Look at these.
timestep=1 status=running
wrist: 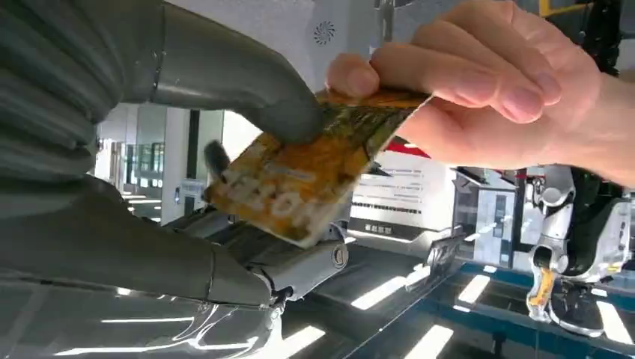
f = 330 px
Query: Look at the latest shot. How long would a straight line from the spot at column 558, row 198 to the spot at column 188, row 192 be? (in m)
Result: 3.25m
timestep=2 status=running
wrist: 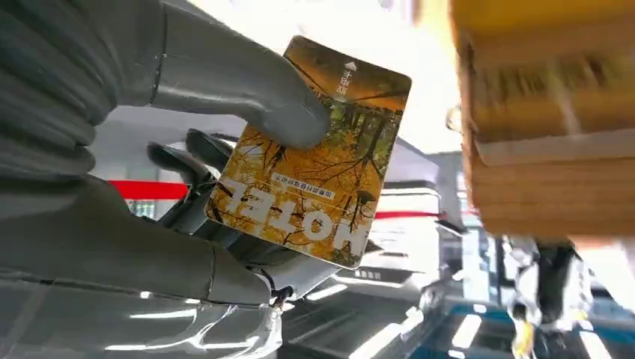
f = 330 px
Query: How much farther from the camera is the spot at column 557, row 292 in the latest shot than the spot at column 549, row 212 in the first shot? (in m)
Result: 0.22m
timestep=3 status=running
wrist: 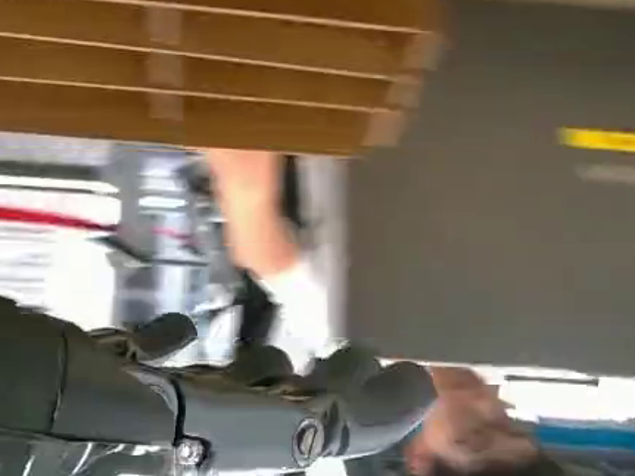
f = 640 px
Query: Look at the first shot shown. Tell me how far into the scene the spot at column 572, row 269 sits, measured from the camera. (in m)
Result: 1.44m
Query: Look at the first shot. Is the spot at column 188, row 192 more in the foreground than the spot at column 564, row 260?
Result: No
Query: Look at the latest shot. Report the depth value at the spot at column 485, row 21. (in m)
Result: 0.41m
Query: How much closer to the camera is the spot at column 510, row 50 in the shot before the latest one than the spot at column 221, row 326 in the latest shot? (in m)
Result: 1.84m
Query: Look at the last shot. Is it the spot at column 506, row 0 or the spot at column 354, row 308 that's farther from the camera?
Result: The spot at column 506, row 0
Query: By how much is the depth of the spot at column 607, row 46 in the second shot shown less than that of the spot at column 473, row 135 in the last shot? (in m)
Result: 0.28m
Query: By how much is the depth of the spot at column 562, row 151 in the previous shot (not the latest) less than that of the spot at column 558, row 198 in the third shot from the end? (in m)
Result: 1.28m
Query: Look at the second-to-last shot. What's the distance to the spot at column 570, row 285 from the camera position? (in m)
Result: 1.64m
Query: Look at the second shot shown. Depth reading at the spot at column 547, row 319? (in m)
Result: 1.66m
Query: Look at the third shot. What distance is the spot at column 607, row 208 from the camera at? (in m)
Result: 0.39m
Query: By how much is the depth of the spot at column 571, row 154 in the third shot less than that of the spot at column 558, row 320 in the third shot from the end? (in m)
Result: 1.20m
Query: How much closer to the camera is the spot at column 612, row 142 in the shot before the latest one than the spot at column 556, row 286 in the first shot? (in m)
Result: 1.51m
